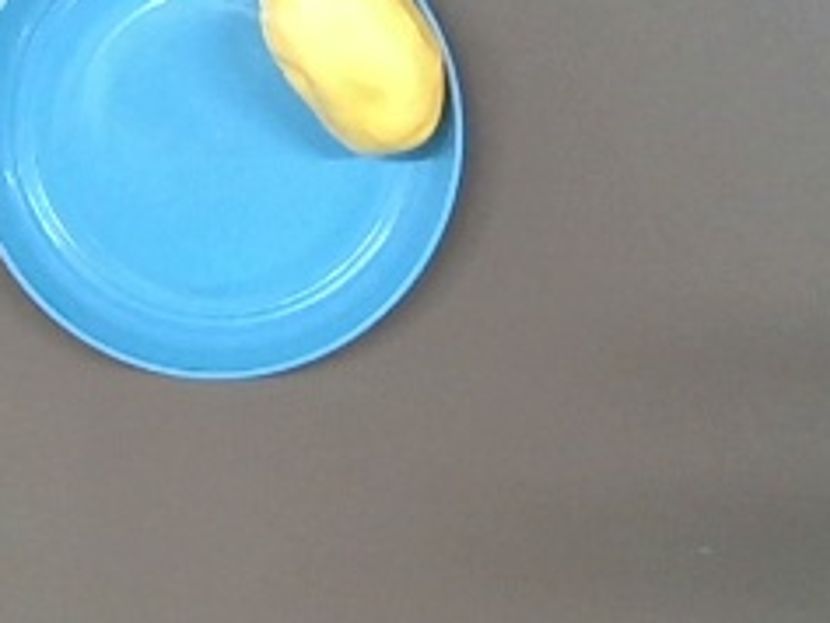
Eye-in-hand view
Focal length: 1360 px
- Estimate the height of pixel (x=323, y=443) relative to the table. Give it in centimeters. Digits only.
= 0.0
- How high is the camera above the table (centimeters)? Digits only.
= 56.2
